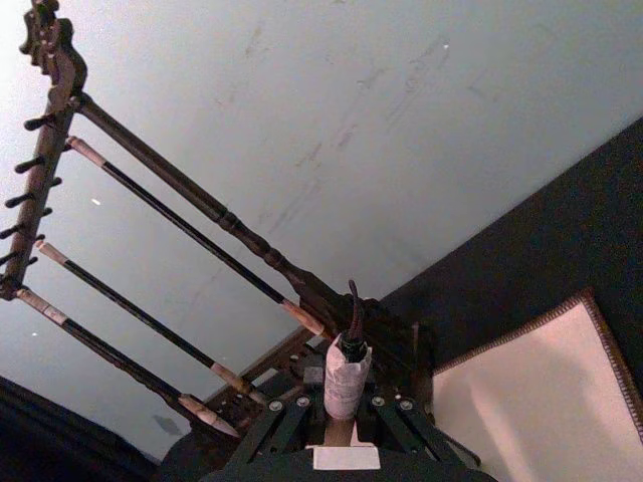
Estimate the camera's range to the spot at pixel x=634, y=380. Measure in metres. About 0.196 metres from the camera.
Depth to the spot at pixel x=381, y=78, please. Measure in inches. It's 13.8 inches away.
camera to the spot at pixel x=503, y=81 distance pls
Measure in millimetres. I'd estimate 328 millimetres.
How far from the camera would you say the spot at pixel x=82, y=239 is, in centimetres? Roughly 57.1 centimetres.
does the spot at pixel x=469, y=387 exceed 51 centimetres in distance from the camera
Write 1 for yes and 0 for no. 0
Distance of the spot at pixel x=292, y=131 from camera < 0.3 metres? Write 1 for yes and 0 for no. 0
